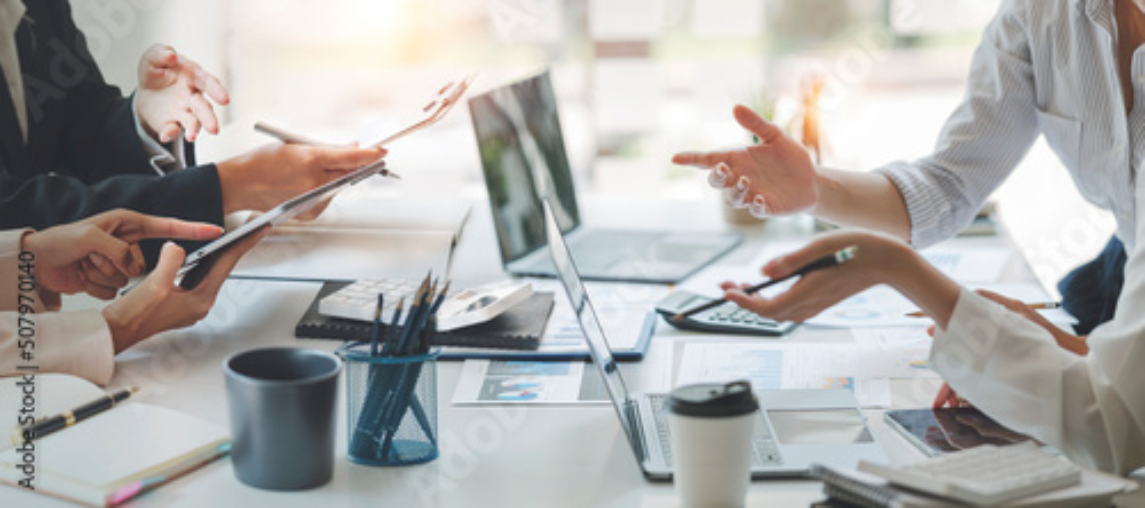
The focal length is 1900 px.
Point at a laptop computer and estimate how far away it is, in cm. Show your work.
Position in the image: (779, 408)
Opposite edges: (553, 262), (885, 461)
Apparent size = √((885 − 553)² + (461 − 262)²) = 387 px
Real size ≈ 34.0 cm
Depth = focal length × real size ÷ apparent size = 1900 × 34.0 ÷ 387 = 166.9 cm
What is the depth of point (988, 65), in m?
2.146
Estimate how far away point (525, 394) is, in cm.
178.6
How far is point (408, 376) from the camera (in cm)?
160.7
